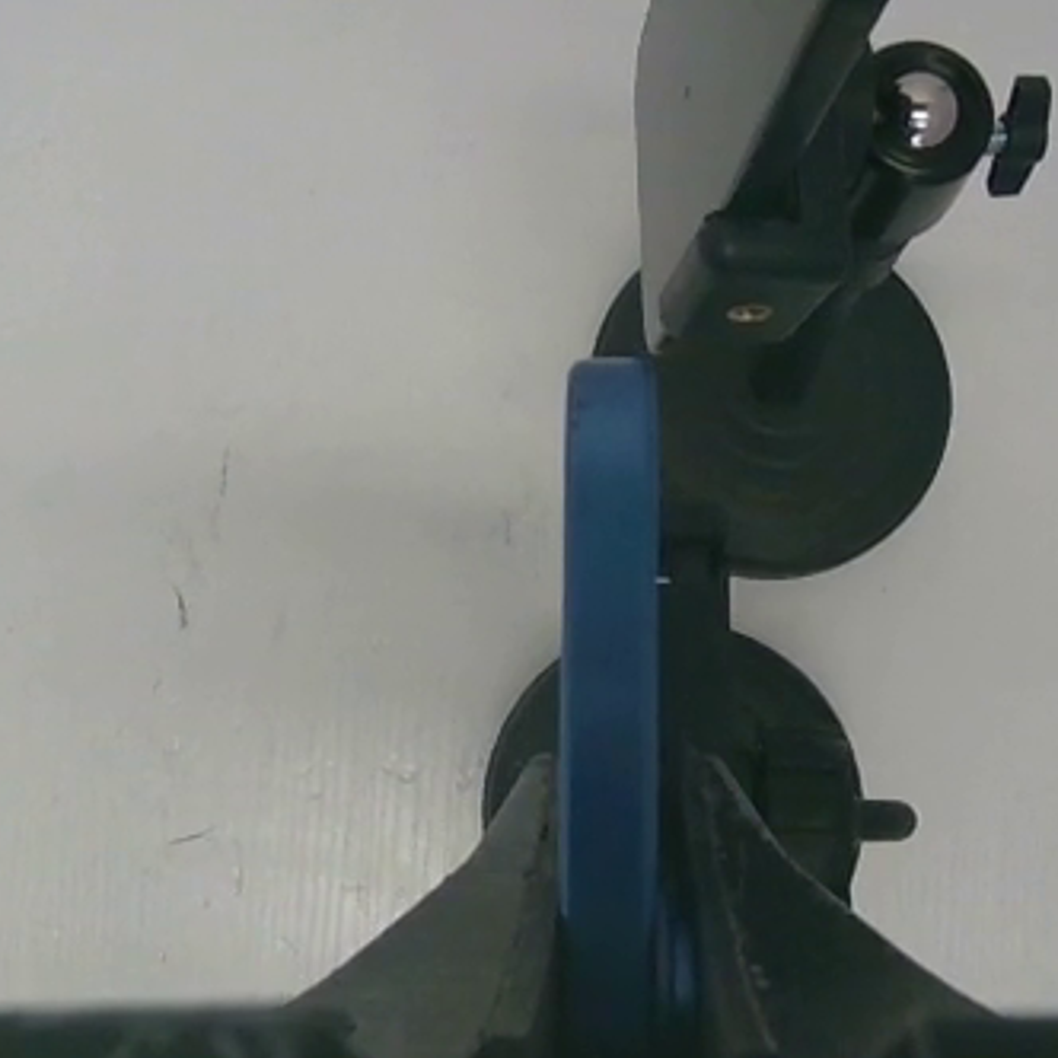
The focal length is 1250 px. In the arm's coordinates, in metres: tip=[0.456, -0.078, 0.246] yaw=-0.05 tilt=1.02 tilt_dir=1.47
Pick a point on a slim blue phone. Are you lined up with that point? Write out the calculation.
Slim blue phone: pixel (610, 540)
Where the gripper would land if lowered straight down: (629, 785)
Gap right in the picture ≈ -0.004 m
Gap up in the picture ≈ 0.020 m
Picture right, in the arm's axes = (cos(yaw), sin(yaw)) = (cos(-0.05), sin(-0.05)) = (0.999, -0.050)
Picture up, in the arm's axes = (-sin(yaw), cos(yaw)) = (0.050, 0.999)
Move = gap right × picture right + gap up × picture up = -0.004 × (0.999, -0.050) + 0.020 × (0.050, 0.999) = (-0.003, 0.020) m
New position = tip + move = (0.456, -0.078) + (-0.003, 0.020) = (0.453, -0.058) m
Length of the move = √((-0.003)² + 0.020²) = 0.02022 m
Lined up (within 0.02 m)? 0.02022 ≥ 0.02, so no
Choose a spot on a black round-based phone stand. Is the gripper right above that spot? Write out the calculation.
Black round-based phone stand: pixel (811, 447)
Where the gripper would land if lowered straight down: (629, 785)
Gap right in the picture ≈ 0.069 m
Gap up in the picture ≈ 0.106 m
Picture right, in the arm's axes = (cos(yaw), sin(yaw)) = (cos(-0.05), sin(-0.05)) = (0.999, -0.050)
Picture up, in the arm's axes = (-sin(yaw), cos(yaw)) = (0.050, 0.999)
Move = gap right × picture right + gap up × picture up = 0.069 × (0.999, -0.050) + 0.106 × (0.050, 0.999) = (0.074, 0.102) m
New position = tip + move = (0.456, -0.078) + (0.074, 0.102) = (0.530, 0.024) m
Length of the move = √(0.074² + 0.102²) = 0.126 m
Lined up (within 0.02 m)? 0.126 ≥ 0.02, so no
